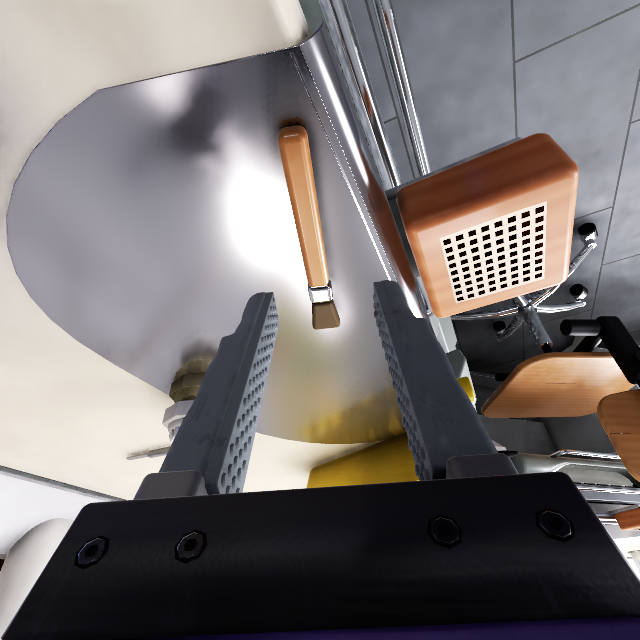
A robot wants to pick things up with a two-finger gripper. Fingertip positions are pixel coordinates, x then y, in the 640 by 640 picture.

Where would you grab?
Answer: [[284, 250], [343, 243]]

